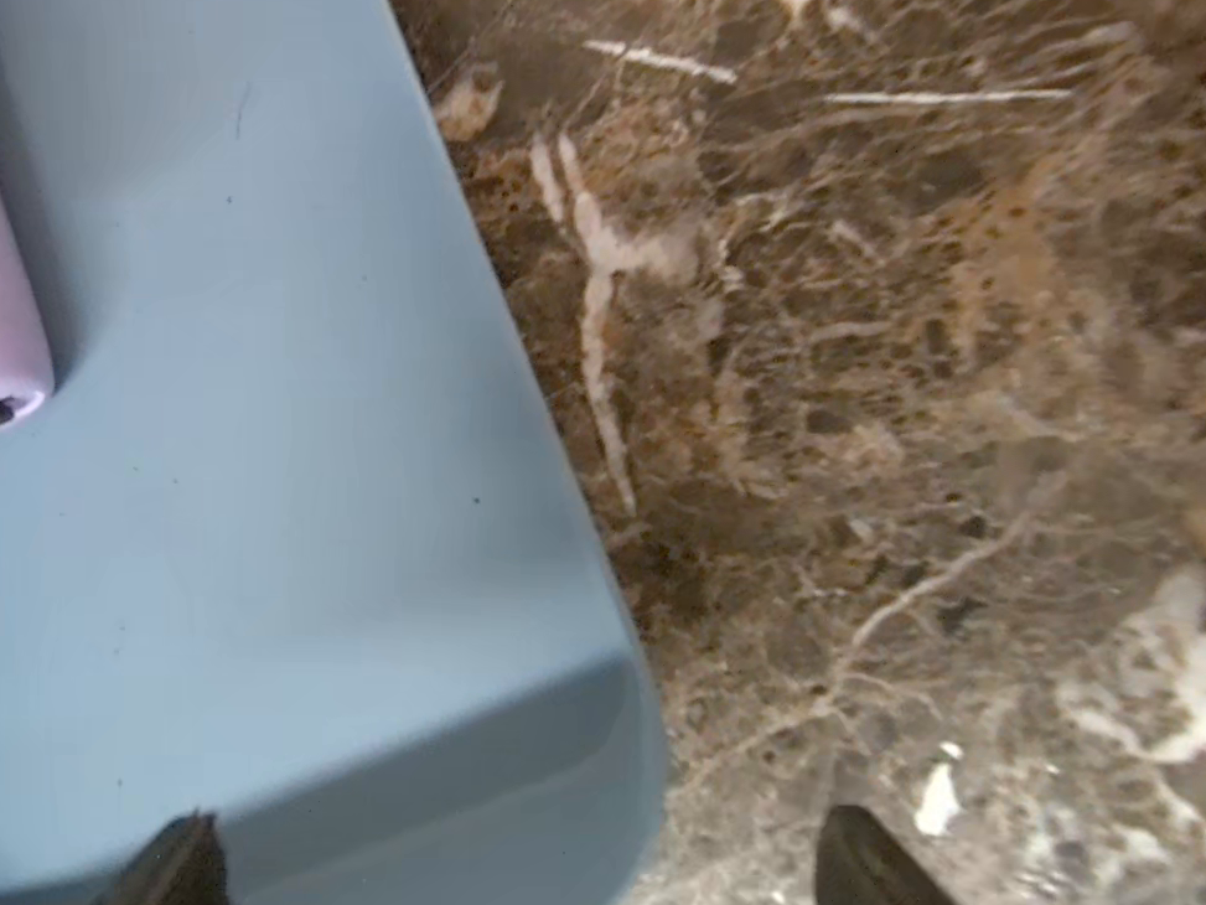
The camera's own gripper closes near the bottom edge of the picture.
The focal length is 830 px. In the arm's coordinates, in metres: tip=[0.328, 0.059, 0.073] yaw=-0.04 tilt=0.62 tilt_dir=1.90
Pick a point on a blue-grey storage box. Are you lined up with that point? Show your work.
Blue-grey storage box: at (260, 596)
Going straight down, the gripper lands at: (605, 716)
Offset right in the image ≈ -0.072 m
Offset up in the image ≈ 0.017 m
Image right, in the arm's axes = (cos(yaw), sin(yaw)) = (cos(-0.04), sin(-0.04)) = (0.999, -0.040)
Image up, in the arm's axes = (-sin(yaw), cos(yaw)) = (0.040, 0.999)
Move = offset right × image right + offset up × image up = -0.072 × (0.999, -0.040) + 0.017 × (0.040, 0.999) = (-0.071, 0.020) m
Target = tip + move = (0.328, 0.059) + (-0.071, 0.020) = (0.257, 0.079) m
Distance to move = √((-0.071)² + 0.020²) = 0.074 m
Lined up (within 0.02 m)? 0.074 ≥ 0.02, so no
